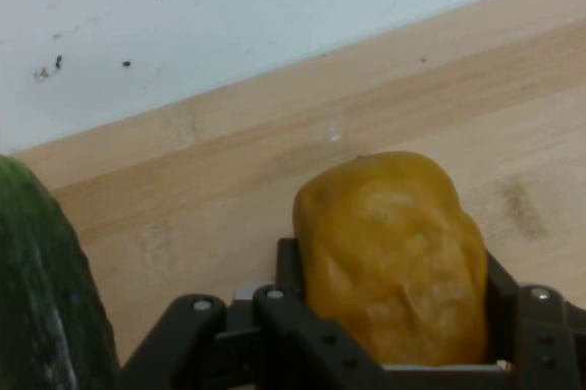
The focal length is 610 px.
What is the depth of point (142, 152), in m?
0.238
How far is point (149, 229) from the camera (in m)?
0.227
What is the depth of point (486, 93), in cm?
23.2
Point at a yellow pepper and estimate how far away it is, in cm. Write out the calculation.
Pixel: (394, 255)
Edges: (303, 264), (485, 254)
Size in the image = √((485 - 303)² + (264 - 254)²) = 182 px
True size ≈ 4.5 cm
Distance = focal length × true size / size in the image = 610 × 4.5 / 182 = 15.1 cm
